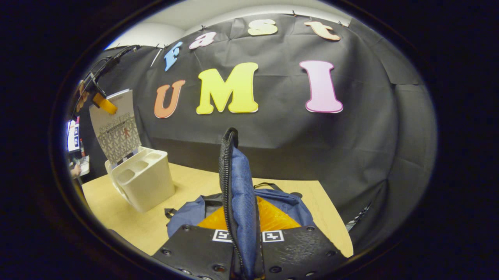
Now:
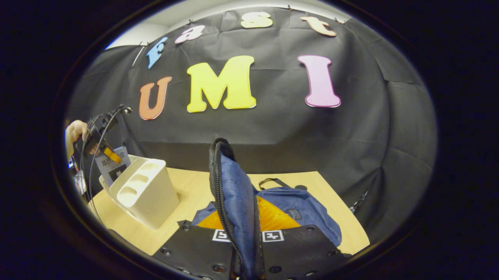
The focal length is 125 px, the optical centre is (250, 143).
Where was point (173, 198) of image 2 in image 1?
[169, 189]
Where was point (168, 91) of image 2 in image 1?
[181, 93]
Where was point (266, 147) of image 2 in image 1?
[264, 151]
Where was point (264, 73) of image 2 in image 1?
[267, 79]
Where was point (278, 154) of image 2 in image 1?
[277, 159]
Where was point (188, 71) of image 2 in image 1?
[199, 76]
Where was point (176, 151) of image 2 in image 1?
[183, 148]
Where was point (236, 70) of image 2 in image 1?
[241, 76]
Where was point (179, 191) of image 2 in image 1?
[176, 184]
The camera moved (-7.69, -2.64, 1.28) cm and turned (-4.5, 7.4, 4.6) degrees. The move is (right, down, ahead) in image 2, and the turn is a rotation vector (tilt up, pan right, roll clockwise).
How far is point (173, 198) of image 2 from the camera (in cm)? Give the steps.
In image 1: (169, 189)
Lens distortion: too large to triangulate
Depth by eye ≈ 33.4 cm
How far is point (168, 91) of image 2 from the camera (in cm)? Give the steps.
In image 1: (181, 93)
Lens distortion: too large to triangulate
Depth by eye ≈ 54.6 cm
